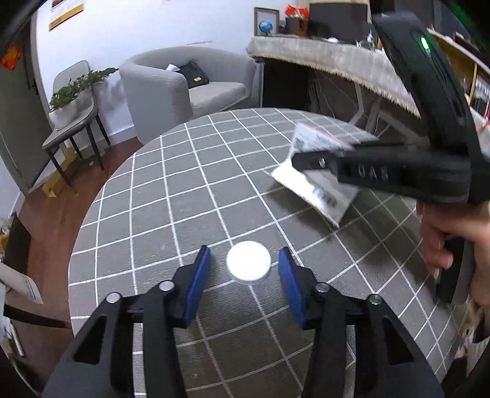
Rejecting the object shown lower in the frame, which of the wrapper or the white round cap located at (x=249, y=261) would be chosen?
the wrapper

Reading the picture as a north-up map, is the wrapper further north than the white round cap located at (x=249, y=261)?
yes

